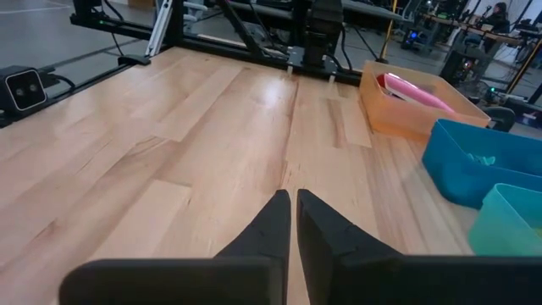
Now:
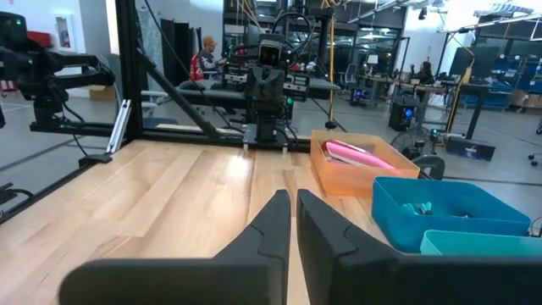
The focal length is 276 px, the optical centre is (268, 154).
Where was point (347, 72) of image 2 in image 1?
[407, 8]
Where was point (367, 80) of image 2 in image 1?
[428, 21]
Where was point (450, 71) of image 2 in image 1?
[536, 19]
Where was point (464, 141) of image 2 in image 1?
[525, 106]
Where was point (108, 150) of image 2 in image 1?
[147, 53]
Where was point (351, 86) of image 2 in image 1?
[406, 26]
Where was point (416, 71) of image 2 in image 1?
[491, 15]
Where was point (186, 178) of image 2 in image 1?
[226, 92]
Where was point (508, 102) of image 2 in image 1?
out of view
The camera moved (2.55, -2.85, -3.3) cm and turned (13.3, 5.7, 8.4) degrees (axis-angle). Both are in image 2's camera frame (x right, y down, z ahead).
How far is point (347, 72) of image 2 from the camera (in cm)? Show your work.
Same point in image 1: (407, 8)
Lens distortion: small
With the camera's turn undone = (407, 8) rotated by (-13.3, -5.7, -8.4) degrees = (348, 72)
Shift in x = 348 - 347 = 1 px, too small to triangulate
Depth by eye ~ 529.9 cm
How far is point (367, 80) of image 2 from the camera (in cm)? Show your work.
Same point in image 1: (428, 21)
Lens distortion: small
With the camera's turn undone = (428, 21) rotated by (-13.3, -5.7, -8.4) degrees = (368, 80)
Shift in x = 368 - 367 = 1 px, too small to triangulate
Depth by eye ~ 547.2 cm
